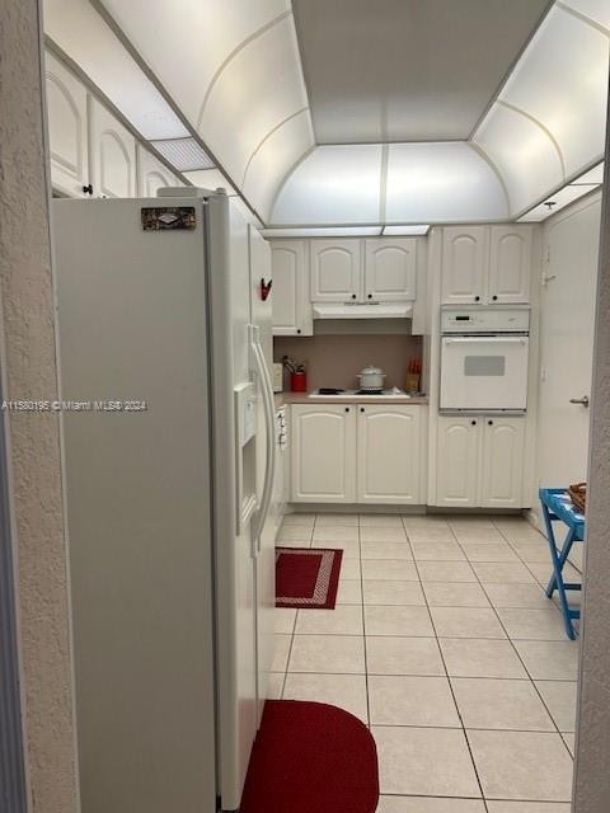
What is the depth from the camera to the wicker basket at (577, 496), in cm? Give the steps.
Edge pixels: (584, 482), (582, 514)
Actual size across the view ~ 15.2 cm
Size in pixels = sqrt((584 - 582)**2 + (514 - 482)**2) = 32 px
Focal length ~ 590 px
Distance from the camera = focal length * actual size / size in pixels = 590 * 15.2 / 32 = 280.2 cm
